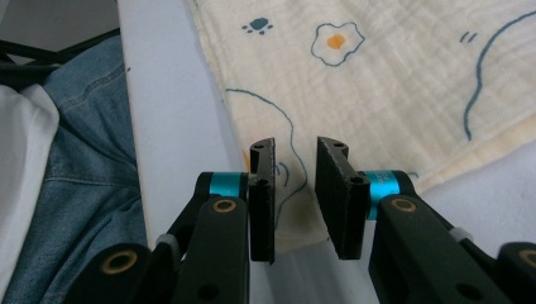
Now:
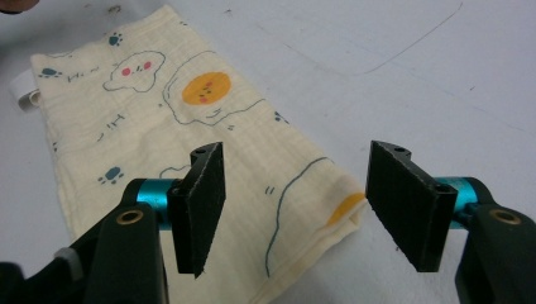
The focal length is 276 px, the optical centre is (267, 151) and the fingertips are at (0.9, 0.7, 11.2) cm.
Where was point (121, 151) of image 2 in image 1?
[269, 4]
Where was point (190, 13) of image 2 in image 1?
out of view
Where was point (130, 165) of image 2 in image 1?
[279, 17]
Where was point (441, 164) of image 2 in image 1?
out of view
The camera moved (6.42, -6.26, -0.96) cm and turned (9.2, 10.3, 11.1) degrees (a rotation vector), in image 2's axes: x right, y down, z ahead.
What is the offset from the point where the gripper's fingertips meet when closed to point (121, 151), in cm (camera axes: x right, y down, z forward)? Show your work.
In image 1: (269, 4)
Lens distortion: small
Without the rotation = (269, 4) rotated by (-9.2, -10.3, -11.1) degrees = (198, 61)
Disparity in y = 61 − 151 = -90 px
Pixels from centre = 61 − 151 = -90 px
Depth = (focal length × move down − pixels from centre × move ahead) ÷ disparity = (276 × (-6.26) − (-90) × (-0.96)) ÷ (-90) = (-1727.76 − 86.4) ÷ (-90) = -1814.16 ÷ (-90) = 20.2 cm
Right of the camera = (x − centre x) × depth ÷ focal length = (121 − 267) × 20.2 ÷ 276 = -10.7 cm
Down from the camera = (y − centre y) × depth ÷ focal length = (151 − 151) × 20.2 ÷ 276 = 0.0 cm
From the fingertips = (right, down, depth) − fingertips = (-10.7, 0.0, 20.2) − (0.9, 0.7, 11.2) = (-11.6, -0.7, 9.0) cm
Between the fingers? no
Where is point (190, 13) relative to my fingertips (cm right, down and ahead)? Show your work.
In image 1: out of view, so can't triangulate
Depth by eye ≈ 29.1 cm
Right of the camera ≈ -8.2 cm
Down from the camera ≈ -14.7 cm
From the fingertips = (right, down, depth) − fingertips = (-8.2, -14.7, 29.1) − (0.9, 0.7, 11.2) = (-9.1, -15.4, 17.9) cm
Between the fingers? no
